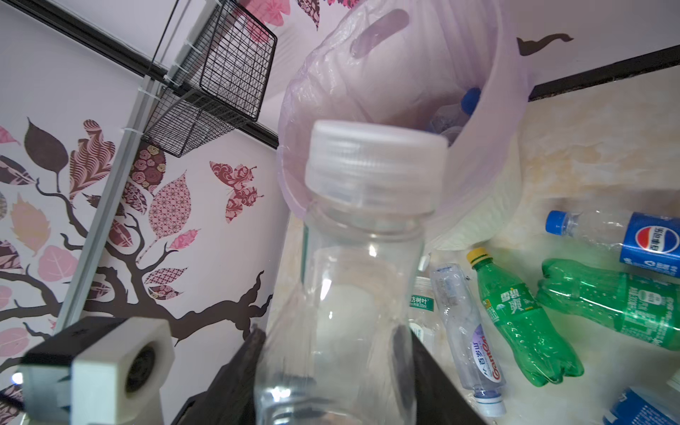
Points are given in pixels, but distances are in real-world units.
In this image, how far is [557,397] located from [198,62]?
767 millimetres

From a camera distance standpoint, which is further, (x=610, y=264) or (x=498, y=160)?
(x=610, y=264)

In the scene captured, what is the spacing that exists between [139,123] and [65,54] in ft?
0.541

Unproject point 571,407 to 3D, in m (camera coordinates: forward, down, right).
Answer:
(0.288, 0.232, 0.291)

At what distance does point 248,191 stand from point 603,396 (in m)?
0.792

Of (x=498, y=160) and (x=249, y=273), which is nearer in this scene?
(x=498, y=160)

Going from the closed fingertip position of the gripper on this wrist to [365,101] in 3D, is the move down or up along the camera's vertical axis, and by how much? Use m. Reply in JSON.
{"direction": "up", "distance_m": 0.208}

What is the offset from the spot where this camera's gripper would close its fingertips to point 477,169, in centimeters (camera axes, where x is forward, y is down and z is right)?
(10.6, -7.6, 12.5)

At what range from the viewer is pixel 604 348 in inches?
11.16

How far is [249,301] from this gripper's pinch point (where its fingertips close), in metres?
0.752

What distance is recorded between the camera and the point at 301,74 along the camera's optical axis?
34.7 cm

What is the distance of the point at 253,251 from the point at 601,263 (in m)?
0.754

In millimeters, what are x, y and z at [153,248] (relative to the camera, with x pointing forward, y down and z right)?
(586, 107, -434)

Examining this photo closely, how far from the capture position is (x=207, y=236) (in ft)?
2.213

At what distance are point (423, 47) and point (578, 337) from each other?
399 millimetres

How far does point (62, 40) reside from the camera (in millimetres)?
480

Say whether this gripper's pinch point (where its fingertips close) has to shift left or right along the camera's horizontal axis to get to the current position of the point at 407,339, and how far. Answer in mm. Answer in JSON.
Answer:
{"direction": "right", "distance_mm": 27}

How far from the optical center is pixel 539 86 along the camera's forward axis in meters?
0.416

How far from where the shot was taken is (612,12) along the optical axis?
12.38 inches

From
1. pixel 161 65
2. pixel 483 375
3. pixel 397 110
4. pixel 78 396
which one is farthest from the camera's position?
pixel 161 65

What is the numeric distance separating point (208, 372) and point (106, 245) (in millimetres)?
416

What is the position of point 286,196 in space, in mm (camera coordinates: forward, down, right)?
(295, -7, -54)

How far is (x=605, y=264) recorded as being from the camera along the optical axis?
0.284 m

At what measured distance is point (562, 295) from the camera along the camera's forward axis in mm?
282

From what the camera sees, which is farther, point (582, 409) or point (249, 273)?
point (249, 273)

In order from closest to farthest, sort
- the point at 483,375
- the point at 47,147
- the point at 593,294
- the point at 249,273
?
the point at 593,294 < the point at 483,375 < the point at 47,147 < the point at 249,273

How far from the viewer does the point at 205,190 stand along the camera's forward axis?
674 mm
